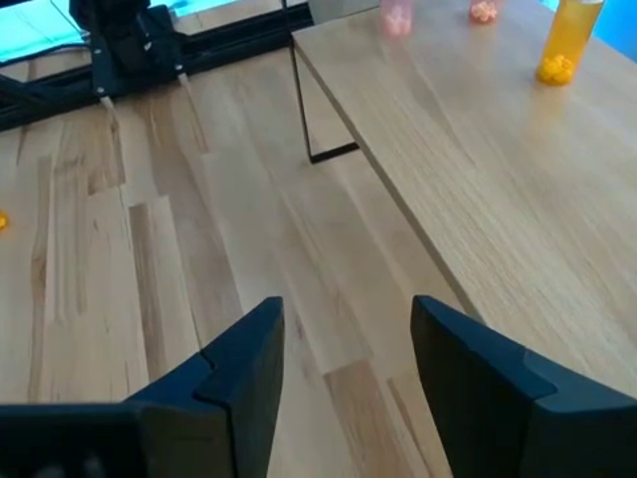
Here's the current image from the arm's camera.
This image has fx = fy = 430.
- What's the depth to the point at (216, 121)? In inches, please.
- 21.2 in
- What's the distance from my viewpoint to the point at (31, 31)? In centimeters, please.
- 73.6 cm
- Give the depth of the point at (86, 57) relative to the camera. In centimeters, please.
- 66.3 cm
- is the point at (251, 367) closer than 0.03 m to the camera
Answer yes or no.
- no
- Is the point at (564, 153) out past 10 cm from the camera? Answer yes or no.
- yes
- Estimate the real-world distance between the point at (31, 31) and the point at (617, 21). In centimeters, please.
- 249.1 cm
